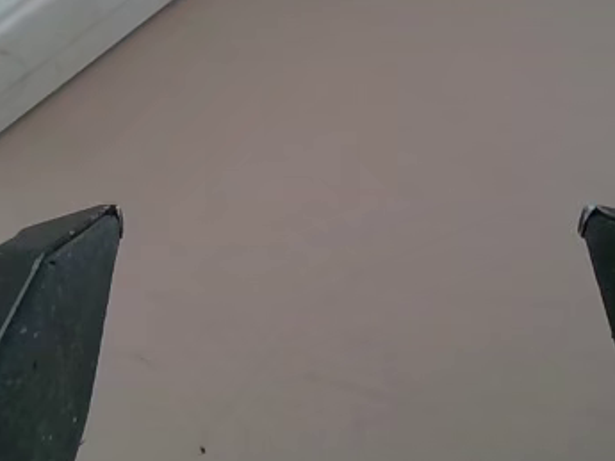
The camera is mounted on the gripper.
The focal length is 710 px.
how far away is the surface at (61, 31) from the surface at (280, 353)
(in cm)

11.3

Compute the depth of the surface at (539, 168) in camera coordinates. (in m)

0.195

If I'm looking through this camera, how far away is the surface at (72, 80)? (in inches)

8.5

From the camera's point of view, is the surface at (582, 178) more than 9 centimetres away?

yes

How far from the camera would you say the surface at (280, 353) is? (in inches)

6.9

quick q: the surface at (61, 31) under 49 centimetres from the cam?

yes

